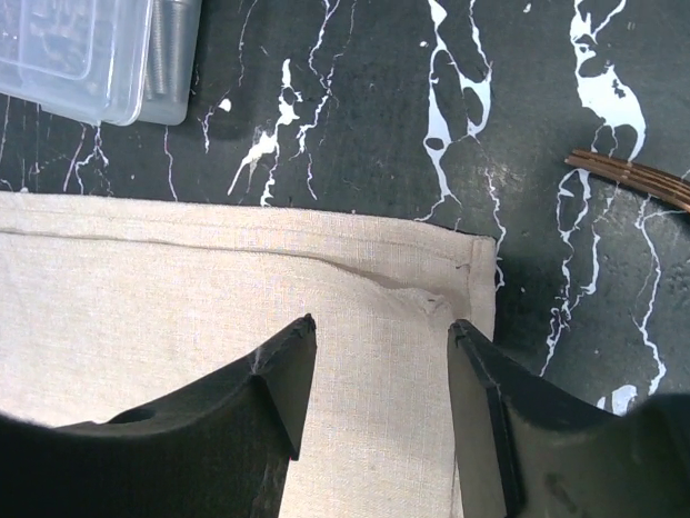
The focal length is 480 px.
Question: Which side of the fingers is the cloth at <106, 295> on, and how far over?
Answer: 146 mm left.

